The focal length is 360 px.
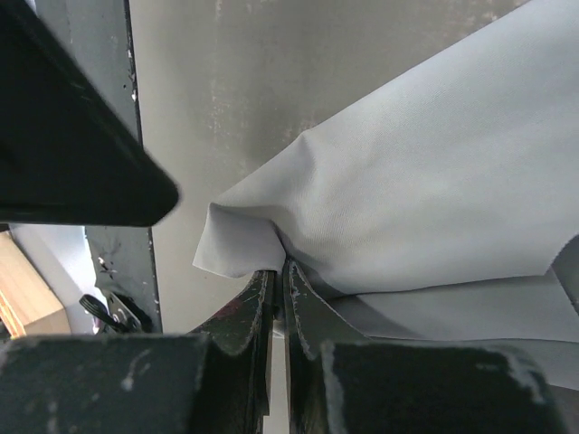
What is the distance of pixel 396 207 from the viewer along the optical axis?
10.8 cm

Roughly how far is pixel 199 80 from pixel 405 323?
0.435 feet

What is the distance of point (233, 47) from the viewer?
0.455 ft

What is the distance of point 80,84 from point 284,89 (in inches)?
2.78

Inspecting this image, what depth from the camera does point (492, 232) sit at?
0.092 metres

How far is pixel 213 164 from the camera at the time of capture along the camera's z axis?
0.172 metres

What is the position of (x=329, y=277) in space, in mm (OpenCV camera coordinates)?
(15, 22, 134)

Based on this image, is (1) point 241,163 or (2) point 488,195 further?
(1) point 241,163

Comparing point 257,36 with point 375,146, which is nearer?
point 375,146

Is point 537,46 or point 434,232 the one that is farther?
point 434,232

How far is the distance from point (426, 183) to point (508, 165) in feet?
0.068

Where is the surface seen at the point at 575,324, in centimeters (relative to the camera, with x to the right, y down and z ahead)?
(7.1, 2.6, 8.6)

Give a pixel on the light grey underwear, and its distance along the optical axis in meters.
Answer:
[434,181], 0.098 meters

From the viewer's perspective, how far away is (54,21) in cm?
22.9

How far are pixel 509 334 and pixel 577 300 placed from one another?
19 mm

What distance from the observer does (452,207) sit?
0.097m

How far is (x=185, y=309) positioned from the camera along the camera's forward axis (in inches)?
9.78

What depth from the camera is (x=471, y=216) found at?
0.094m
